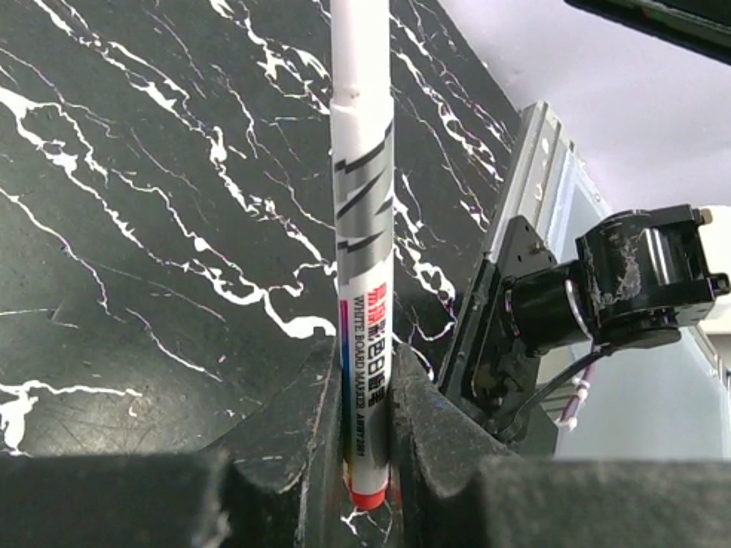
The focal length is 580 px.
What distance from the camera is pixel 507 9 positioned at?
1.894 ft

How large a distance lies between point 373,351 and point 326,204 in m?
0.258

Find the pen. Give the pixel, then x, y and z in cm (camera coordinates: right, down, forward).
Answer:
(358, 190), at (-0.1, -1.3, 9.1)

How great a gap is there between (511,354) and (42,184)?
1.075 ft

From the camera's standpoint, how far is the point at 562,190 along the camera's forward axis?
2.021ft

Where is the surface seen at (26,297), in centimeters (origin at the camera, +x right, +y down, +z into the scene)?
(-13.1, 0.9, 22.6)

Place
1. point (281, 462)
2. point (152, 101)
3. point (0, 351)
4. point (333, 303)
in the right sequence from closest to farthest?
point (281, 462), point (0, 351), point (152, 101), point (333, 303)

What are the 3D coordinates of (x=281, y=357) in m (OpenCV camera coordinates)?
(-0.043, 0.043, 0.301)

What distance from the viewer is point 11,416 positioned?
0.689 ft

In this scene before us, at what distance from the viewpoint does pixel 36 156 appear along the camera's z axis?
9.62 inches

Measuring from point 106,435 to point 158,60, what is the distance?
19.0 cm

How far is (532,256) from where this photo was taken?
511mm

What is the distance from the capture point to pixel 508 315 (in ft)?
1.453

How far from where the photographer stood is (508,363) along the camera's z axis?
0.433 m

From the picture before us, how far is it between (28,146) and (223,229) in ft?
0.306

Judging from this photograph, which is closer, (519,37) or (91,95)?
(91,95)

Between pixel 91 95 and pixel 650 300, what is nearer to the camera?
pixel 91 95

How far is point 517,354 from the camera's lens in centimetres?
44.4
